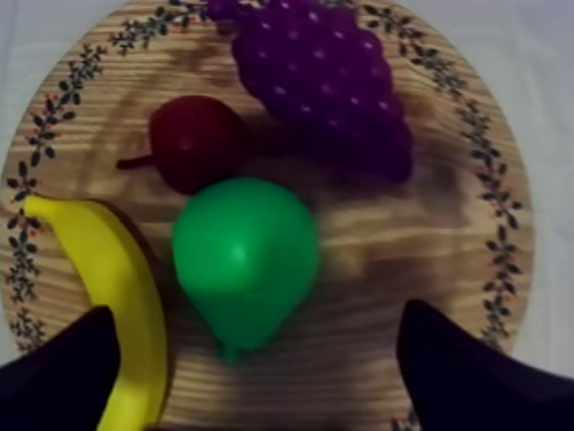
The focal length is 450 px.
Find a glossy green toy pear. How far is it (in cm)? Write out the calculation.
Location: (245, 244)
Endpoints: (209, 187), (285, 317)
Size in pixels = √((285 − 209)² + (317 − 187)²) = 151 px
True size ≈ 6.5 cm
Distance from the camera = focal length × true size / size in pixels = 450 × 6.5 / 151 = 19.4 cm
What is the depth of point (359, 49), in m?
0.197
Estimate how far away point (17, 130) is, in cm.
22.0
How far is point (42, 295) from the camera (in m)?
0.214
